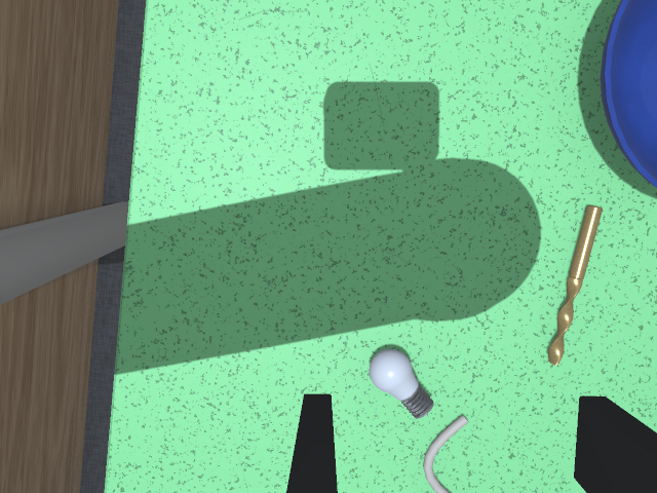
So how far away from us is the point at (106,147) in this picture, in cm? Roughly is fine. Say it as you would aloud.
one hundred twenty-seven centimetres
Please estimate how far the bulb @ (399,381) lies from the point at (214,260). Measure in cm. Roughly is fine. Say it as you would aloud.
fourteen centimetres
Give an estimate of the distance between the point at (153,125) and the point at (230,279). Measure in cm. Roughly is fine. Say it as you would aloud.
eleven centimetres
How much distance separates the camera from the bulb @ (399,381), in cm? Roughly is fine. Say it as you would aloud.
thirty-seven centimetres
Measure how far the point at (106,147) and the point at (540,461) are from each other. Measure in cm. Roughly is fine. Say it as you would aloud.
one hundred twelve centimetres
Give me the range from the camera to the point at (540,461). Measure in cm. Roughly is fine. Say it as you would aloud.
forty-one centimetres
